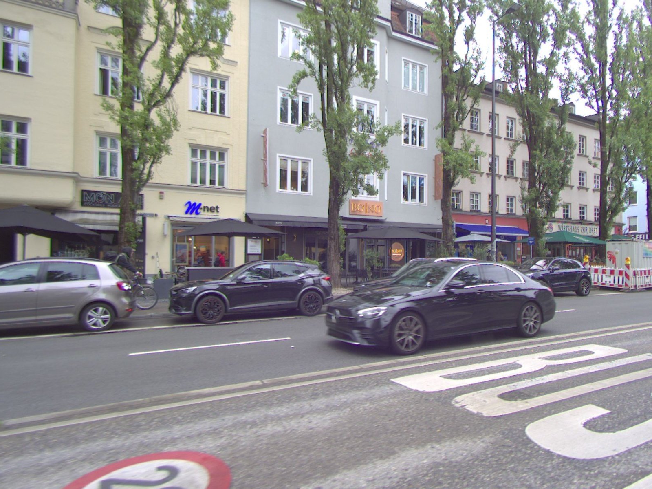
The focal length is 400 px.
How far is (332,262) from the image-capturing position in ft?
58.1

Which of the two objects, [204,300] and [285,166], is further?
[285,166]

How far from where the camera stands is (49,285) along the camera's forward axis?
8.78 metres

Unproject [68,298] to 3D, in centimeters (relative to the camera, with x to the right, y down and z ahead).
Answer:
(-547, 110, 892)

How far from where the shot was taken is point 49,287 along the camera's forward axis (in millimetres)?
8795

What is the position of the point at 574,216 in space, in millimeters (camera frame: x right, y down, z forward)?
(22390, -2449, 34726)

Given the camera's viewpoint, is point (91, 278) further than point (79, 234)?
No

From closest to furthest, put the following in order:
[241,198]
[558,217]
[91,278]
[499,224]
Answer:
1. [91,278]
2. [241,198]
3. [499,224]
4. [558,217]

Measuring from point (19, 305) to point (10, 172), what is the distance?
11.6 metres

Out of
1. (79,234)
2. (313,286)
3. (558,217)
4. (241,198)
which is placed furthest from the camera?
(558,217)

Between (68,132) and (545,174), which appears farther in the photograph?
(545,174)

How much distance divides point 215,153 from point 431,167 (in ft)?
48.0

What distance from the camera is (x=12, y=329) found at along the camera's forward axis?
908 centimetres

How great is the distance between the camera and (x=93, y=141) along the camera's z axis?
63.8 feet

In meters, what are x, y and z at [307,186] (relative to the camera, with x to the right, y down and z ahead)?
(-1.08, -3.33, 23.91)

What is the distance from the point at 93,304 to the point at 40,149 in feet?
39.6

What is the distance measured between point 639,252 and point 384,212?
14147mm

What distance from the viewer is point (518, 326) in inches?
320

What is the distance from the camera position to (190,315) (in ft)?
35.3

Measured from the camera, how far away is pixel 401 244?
87.6ft

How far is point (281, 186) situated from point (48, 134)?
11.4 meters

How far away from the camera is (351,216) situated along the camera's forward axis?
24.8 meters

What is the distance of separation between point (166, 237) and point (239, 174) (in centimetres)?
488
